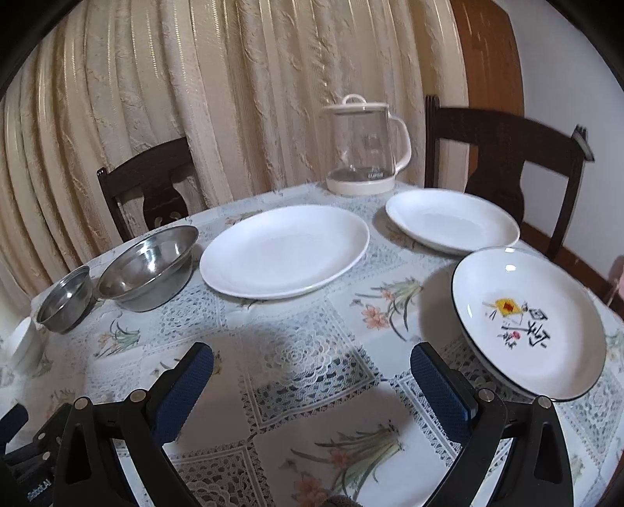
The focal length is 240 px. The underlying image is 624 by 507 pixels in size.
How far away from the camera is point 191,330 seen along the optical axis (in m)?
0.21

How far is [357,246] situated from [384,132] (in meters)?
0.32

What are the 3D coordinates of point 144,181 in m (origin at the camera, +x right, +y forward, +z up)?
(-0.533, 0.575, 0.291)

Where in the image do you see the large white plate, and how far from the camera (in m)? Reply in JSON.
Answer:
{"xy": [284, 249], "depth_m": 0.313}

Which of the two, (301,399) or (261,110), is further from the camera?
(261,110)

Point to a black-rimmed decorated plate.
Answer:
(526, 323)

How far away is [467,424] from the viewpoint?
0.05 meters

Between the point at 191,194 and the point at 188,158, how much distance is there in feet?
0.44

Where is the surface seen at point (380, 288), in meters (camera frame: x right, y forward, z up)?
(0.065, 0.231, -0.013)

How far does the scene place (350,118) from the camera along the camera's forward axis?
384 mm

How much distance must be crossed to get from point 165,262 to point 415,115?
0.95 meters

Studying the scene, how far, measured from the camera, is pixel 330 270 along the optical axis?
26.3cm

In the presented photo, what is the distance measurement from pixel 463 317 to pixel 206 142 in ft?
2.18

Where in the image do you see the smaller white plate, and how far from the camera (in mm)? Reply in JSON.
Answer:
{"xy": [452, 220], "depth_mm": 325}

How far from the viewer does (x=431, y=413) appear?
0.12m

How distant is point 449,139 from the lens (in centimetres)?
43.0

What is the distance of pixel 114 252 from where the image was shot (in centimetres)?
39.7

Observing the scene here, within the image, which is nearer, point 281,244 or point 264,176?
point 281,244

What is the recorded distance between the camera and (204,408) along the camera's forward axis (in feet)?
0.48

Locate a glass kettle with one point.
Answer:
(364, 146)

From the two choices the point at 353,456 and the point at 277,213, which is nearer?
the point at 353,456
